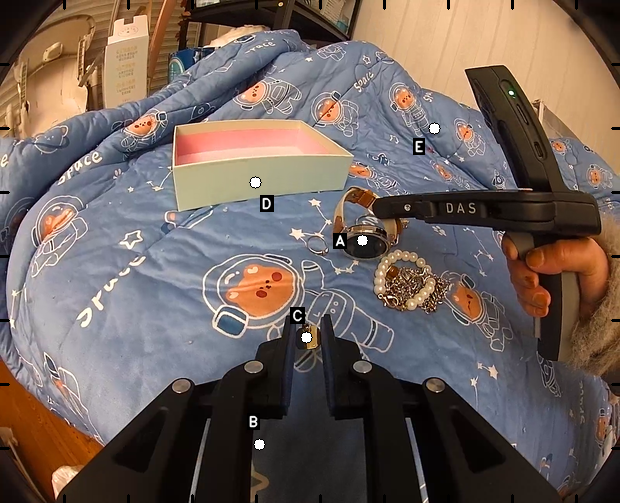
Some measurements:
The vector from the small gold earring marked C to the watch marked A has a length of 8.8cm.
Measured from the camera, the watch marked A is 18.0cm away.
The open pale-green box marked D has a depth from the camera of 22.4cm.
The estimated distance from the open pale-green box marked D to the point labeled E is 47.2cm.
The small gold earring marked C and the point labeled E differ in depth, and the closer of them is the small gold earring marked C.
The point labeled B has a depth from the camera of 8.9cm.
